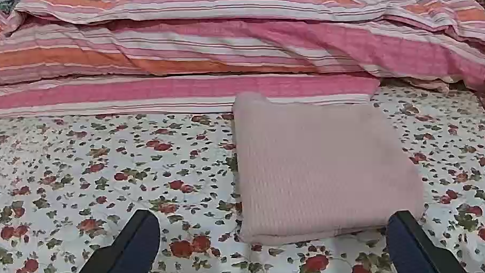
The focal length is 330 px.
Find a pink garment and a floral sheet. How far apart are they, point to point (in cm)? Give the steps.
Pink garment: pixel (321, 167), depth ≈ 35.7 cm
Floral sheet: pixel (11, 183), depth ≈ 35.0 cm
Offset across the image ≈ 42.2 cm
Depth offset = 35.7 - 35.0 = 0.7 cm
Distance = sqrt(offset across the image^2 + depth offset^2) = sqrt(42.2^2 + 0.7^2) = 42.2 cm
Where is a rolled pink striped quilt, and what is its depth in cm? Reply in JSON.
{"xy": [198, 44], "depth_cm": 57.5}
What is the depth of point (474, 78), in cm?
64.5
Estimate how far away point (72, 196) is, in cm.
34.9
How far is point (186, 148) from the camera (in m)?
0.463
